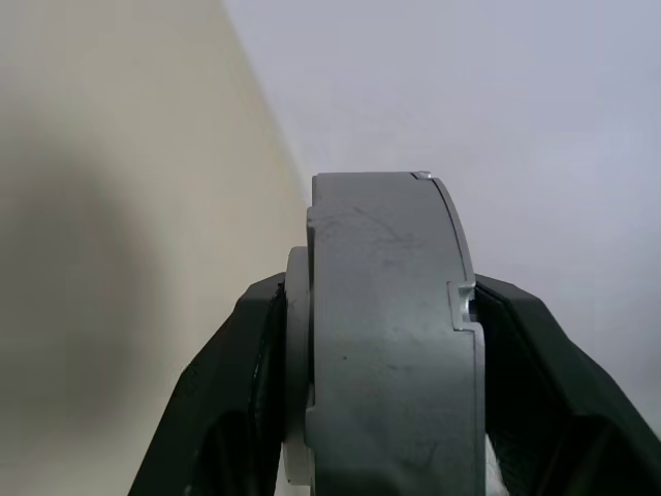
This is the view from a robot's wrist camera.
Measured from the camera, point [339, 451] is 2.4 inches away.
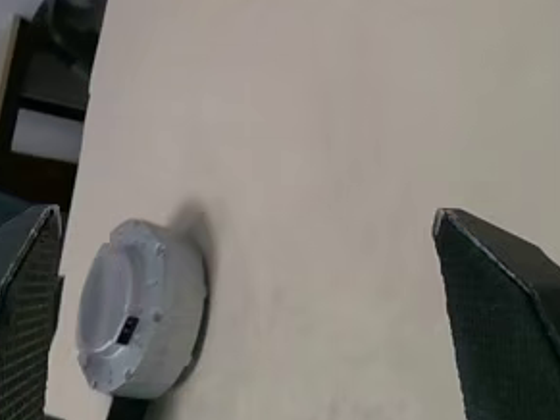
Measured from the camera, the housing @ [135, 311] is 14.5 inches away.
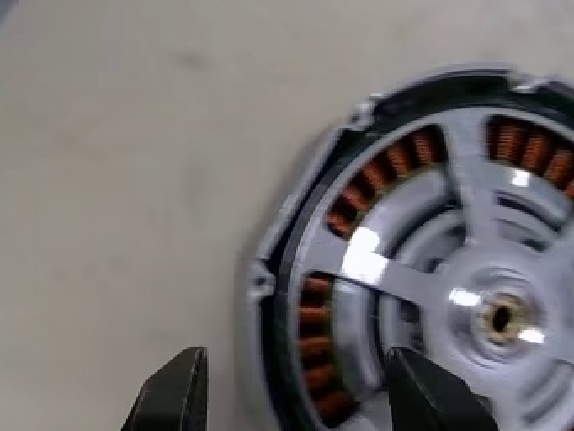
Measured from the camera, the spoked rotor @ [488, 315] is 4.7 inches away.
